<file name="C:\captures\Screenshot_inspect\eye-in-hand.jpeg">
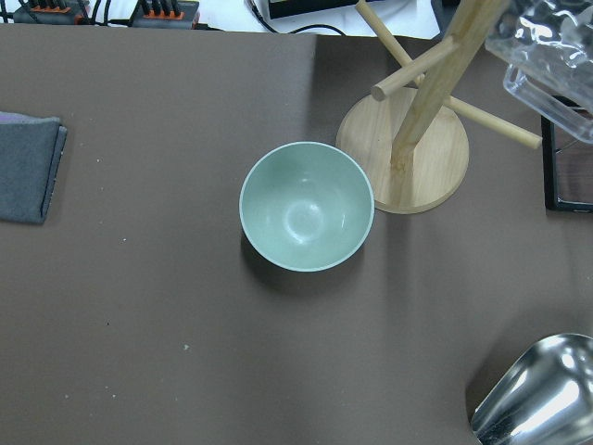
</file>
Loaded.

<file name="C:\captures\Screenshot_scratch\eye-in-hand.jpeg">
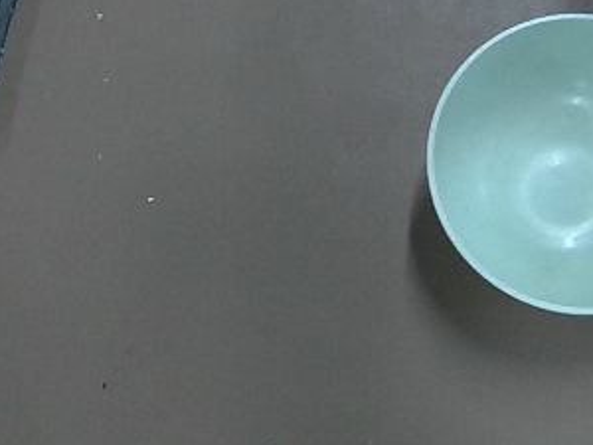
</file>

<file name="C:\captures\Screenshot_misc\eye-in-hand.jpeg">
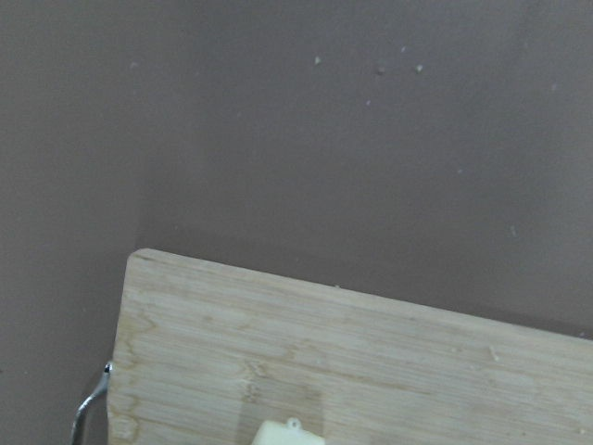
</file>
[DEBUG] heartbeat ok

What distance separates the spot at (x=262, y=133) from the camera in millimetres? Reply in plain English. The spot at (x=262, y=133) appears at a camera distance of 221 mm.
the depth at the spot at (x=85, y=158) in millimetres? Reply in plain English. Measured from the camera, the spot at (x=85, y=158) is 228 mm away.
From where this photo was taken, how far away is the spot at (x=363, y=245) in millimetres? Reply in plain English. From the lens, the spot at (x=363, y=245) is about 222 mm away.
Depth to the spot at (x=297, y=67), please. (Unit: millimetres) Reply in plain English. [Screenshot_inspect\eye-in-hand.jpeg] Measured from the camera, the spot at (x=297, y=67) is 520 mm away.
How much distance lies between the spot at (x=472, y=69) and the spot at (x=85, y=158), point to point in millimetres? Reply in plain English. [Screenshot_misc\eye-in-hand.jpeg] In the real scene, the spot at (x=472, y=69) and the spot at (x=85, y=158) are separated by 204 mm, point to point.
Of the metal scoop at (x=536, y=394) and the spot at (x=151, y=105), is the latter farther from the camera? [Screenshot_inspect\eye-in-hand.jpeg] yep
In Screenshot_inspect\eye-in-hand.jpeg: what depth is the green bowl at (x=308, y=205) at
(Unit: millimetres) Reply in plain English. As far as I can tell, the green bowl at (x=308, y=205) is 469 mm from the camera.
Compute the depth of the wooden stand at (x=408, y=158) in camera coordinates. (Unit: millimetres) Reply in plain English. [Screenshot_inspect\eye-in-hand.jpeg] The wooden stand at (x=408, y=158) has a depth from the camera of 479 mm.
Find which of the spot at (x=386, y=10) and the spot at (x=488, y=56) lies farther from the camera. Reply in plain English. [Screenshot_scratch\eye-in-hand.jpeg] Of the spot at (x=386, y=10) and the spot at (x=488, y=56), the one farther from the camera is the spot at (x=386, y=10).
